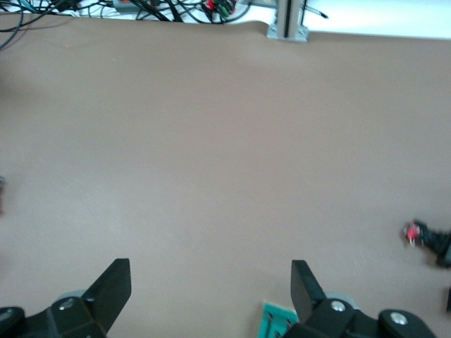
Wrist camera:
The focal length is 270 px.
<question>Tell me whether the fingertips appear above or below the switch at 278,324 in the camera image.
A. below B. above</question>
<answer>B</answer>
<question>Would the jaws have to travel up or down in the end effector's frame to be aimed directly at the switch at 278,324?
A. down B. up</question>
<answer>A</answer>
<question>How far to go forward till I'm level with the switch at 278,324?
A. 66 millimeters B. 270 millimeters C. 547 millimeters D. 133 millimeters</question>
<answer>D</answer>
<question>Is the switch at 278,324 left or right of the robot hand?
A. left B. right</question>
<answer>B</answer>
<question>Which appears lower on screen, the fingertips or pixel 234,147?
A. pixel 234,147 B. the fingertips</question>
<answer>B</answer>
